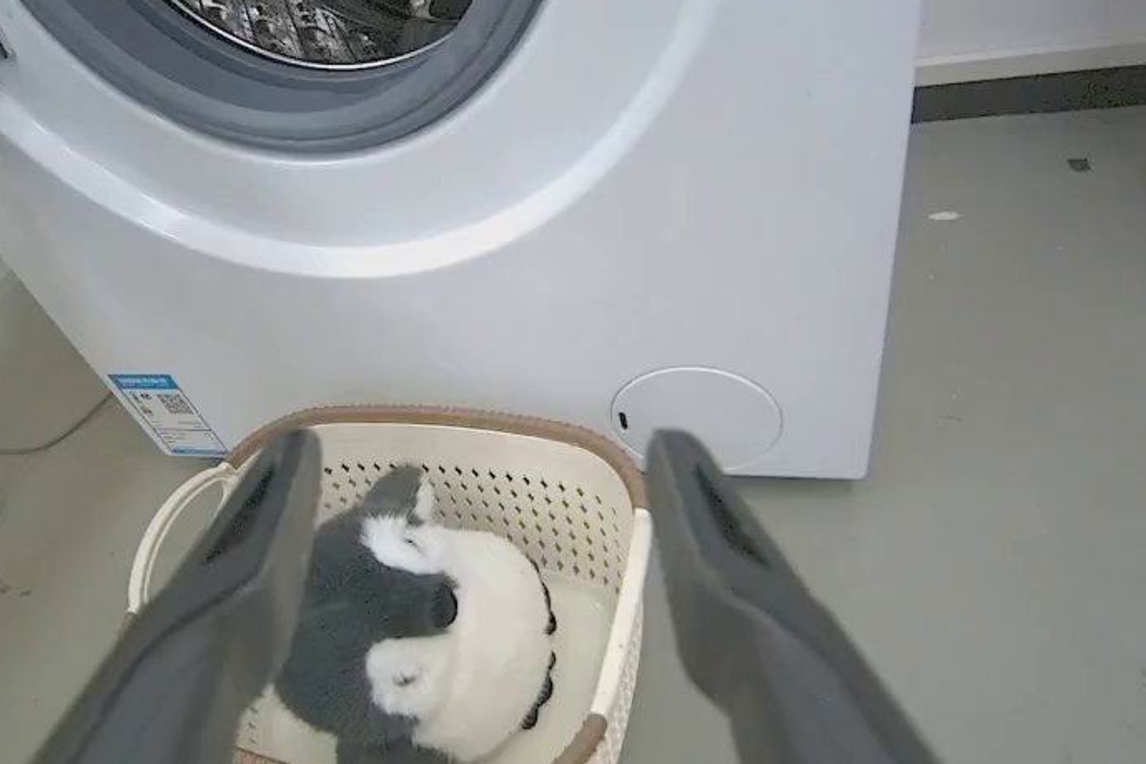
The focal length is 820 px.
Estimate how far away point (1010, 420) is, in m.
0.60
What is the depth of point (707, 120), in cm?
39.8
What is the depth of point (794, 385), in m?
0.51
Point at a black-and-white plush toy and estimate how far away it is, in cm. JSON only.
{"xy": [414, 674], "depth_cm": 42.1}
